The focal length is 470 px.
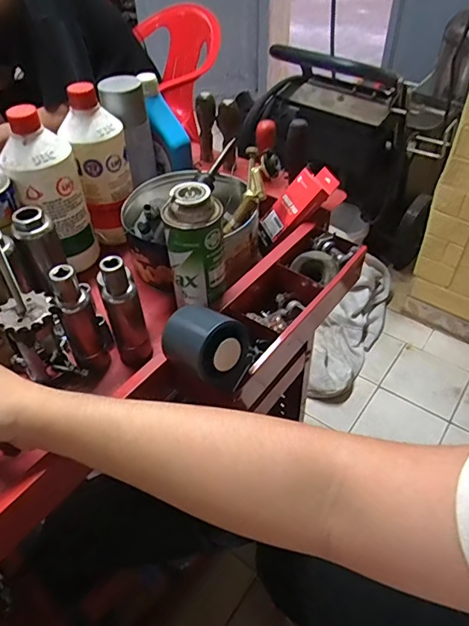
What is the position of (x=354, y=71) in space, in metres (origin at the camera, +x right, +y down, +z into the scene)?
(0.328, -0.660, 1.278)

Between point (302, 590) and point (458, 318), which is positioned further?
point (458, 318)

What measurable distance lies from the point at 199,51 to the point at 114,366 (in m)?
1.522

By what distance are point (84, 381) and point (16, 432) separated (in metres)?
0.156

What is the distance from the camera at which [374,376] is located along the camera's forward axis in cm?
140.2

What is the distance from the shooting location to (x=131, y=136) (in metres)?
0.723

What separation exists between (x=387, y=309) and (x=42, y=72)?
4.177 feet

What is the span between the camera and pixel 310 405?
1.306m

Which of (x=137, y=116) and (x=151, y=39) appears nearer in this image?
(x=137, y=116)

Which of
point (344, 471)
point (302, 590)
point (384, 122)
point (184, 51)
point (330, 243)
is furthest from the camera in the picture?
point (184, 51)

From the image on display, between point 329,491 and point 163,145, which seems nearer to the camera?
point 329,491

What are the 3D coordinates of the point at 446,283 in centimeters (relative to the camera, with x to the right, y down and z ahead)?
(65.1, -9.1, 143.7)

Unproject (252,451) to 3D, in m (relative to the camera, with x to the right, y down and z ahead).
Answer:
(0.013, 0.103, 0.348)

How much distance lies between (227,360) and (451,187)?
1085 mm

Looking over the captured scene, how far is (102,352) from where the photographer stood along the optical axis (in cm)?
55.9

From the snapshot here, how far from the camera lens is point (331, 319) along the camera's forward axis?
4.755 feet

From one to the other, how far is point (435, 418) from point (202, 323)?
3.573 feet

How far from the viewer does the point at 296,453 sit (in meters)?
0.339

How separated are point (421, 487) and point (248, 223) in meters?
0.437

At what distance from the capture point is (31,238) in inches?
21.70

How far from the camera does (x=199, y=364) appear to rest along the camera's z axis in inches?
15.74

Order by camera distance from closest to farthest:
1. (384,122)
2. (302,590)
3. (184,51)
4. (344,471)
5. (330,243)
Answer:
1. (344,471)
2. (302,590)
3. (330,243)
4. (384,122)
5. (184,51)

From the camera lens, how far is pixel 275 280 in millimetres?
625
